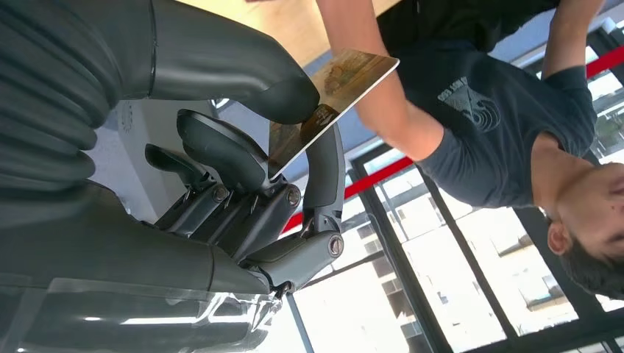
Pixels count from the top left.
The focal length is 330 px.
camera to point [518, 170] distance pls
(Unit: centimeters) A rough figure will do. Spell it out. Answer: sixty centimetres
